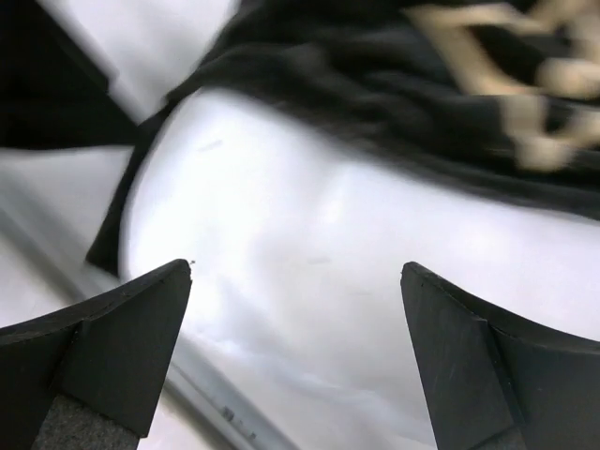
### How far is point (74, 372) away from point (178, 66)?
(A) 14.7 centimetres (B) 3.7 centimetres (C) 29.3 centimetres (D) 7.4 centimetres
C

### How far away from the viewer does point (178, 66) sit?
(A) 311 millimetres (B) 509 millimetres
A

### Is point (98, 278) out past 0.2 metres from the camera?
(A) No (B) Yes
B

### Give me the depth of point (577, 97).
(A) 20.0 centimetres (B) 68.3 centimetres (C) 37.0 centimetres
A

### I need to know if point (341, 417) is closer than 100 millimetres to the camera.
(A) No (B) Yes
A

